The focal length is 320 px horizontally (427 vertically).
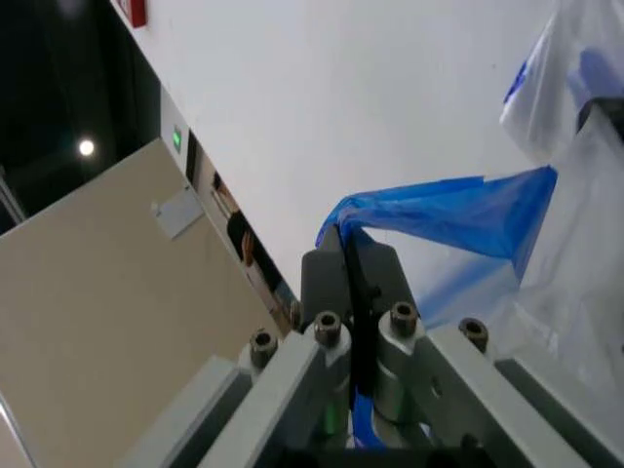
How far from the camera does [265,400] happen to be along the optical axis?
2.59 inches

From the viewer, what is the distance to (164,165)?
7.359 ft

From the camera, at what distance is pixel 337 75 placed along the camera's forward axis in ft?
1.684

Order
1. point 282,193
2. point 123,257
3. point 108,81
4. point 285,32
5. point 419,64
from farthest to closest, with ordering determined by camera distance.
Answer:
1. point 108,81
2. point 123,257
3. point 282,193
4. point 285,32
5. point 419,64

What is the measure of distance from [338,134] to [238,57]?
272 millimetres

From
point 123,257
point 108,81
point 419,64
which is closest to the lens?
point 419,64

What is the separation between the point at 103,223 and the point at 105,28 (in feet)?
8.736

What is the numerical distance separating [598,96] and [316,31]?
14.58 inches

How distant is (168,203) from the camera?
214.2 centimetres

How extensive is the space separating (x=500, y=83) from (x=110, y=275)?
78.96 inches

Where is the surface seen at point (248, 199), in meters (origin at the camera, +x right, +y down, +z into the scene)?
(-0.169, -0.075, 0.860)

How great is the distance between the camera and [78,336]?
1.568 m

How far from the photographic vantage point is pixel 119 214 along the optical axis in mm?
1957

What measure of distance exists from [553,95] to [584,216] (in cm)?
10.4

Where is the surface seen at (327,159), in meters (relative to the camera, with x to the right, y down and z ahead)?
(0.032, -0.109, 0.602)

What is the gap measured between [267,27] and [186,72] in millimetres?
364

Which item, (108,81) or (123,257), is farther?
(108,81)

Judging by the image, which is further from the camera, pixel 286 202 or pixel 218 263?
pixel 218 263

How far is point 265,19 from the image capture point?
0.572m

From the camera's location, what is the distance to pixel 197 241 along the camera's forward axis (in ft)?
7.074

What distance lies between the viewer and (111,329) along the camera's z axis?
5.480 ft

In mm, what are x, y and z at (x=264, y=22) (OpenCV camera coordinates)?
(-84, -294, 578)

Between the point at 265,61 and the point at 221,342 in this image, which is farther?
the point at 221,342
